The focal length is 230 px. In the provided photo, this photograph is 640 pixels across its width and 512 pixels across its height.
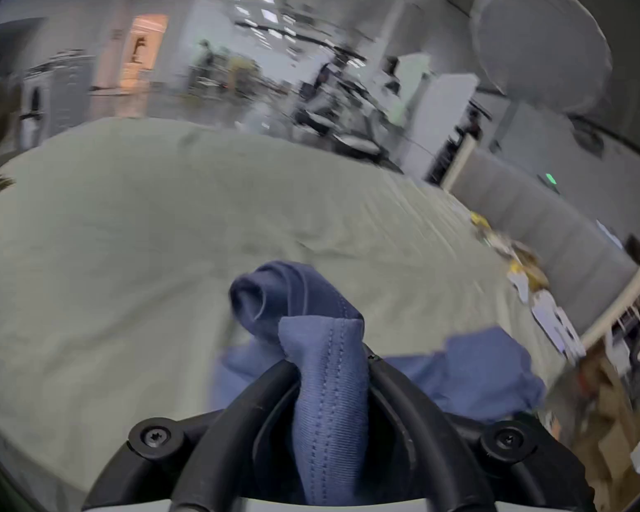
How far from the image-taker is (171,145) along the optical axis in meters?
0.600

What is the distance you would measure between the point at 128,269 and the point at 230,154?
0.532 m

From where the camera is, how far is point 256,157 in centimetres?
70.7

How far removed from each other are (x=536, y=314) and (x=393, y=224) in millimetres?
520

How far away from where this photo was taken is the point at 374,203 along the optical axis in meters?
0.687

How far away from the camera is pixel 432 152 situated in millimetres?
2632

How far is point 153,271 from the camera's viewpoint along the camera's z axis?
0.267 meters

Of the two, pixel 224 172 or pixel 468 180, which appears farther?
pixel 468 180

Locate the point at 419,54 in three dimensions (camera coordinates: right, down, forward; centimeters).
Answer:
(168.8, -348.1, 280.6)

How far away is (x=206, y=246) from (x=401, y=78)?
15.492 feet

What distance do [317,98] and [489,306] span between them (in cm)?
415.0

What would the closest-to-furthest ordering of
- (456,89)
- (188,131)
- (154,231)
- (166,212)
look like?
(154,231) < (166,212) < (188,131) < (456,89)

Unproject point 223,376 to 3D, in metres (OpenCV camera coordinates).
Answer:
(-0.094, 0.118, 0.198)

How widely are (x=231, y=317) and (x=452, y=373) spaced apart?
0.934 feet

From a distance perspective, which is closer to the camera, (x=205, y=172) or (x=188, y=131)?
(x=205, y=172)

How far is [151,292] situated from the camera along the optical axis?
243 mm

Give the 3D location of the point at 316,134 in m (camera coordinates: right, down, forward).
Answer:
(-0.065, -1.851, 3.271)

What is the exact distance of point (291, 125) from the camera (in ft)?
12.178

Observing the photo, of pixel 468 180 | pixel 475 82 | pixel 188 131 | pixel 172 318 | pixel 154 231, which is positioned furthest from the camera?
pixel 475 82

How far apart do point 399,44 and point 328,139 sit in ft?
12.190

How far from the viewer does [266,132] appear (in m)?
3.326

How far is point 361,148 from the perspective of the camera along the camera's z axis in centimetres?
269.5

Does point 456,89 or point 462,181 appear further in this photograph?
point 456,89
